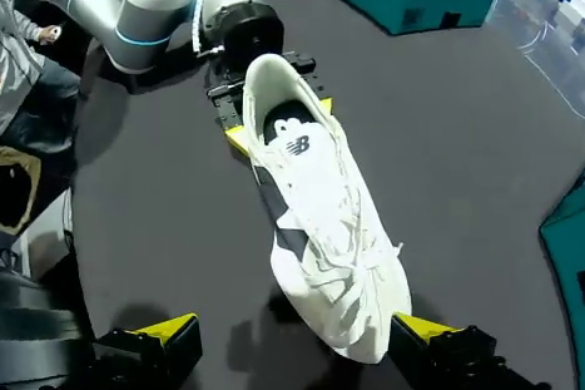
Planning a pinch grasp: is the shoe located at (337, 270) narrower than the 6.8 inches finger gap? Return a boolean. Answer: True
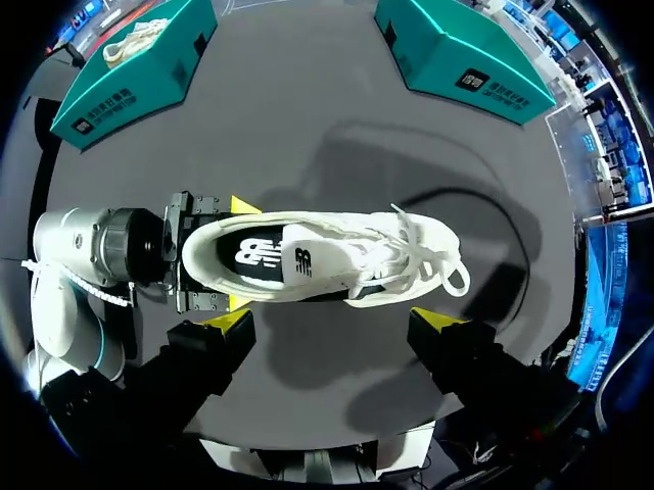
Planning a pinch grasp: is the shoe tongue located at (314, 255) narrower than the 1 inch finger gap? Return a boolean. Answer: False
